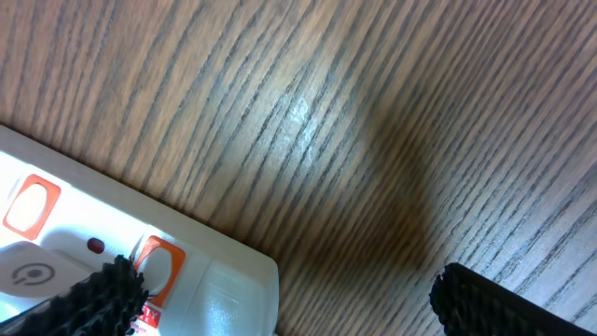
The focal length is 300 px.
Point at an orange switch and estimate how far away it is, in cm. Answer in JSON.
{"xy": [35, 199], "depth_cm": 11.2}
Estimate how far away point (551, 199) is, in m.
0.10
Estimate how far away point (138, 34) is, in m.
0.12
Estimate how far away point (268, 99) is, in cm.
11.0
